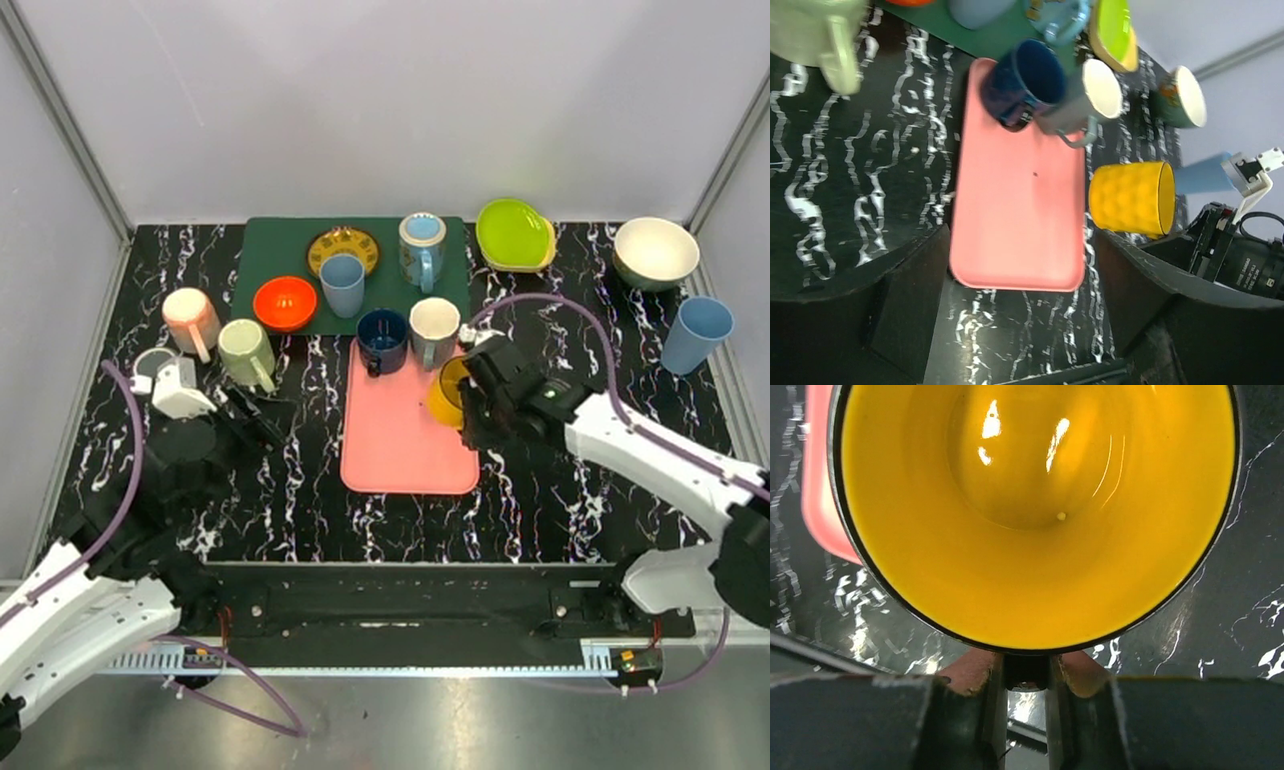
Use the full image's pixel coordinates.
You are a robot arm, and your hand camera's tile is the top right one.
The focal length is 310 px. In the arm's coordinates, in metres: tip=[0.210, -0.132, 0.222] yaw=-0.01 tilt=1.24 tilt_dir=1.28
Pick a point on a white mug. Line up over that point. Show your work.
White mug: pixel (1091, 99)
Spot straight below the gripper: (888, 258)
Offset right in the picture ≈ 0.186 m
Offset up in the picture ≈ 0.201 m
Picture right, in the arm's axes = (cos(yaw), sin(yaw)) = (cos(-0.01), sin(-0.01)) = (1.000, -0.010)
Picture up, in the arm's axes = (-sin(yaw), cos(yaw)) = (0.010, 1.000)
Move = offset right · picture right + offset up · picture up = 0.186 · (1.000, -0.010) + 0.201 · (0.010, 1.000) = (0.188, 0.199) m
Goal = tip + move = (0.210, -0.132) + (0.188, 0.199) = (0.398, 0.067) m
Length of the move = √(0.188² + 0.199²) = 0.274 m
Lined up already (within 0.02 m)? 0.274 ≥ 0.02, so no
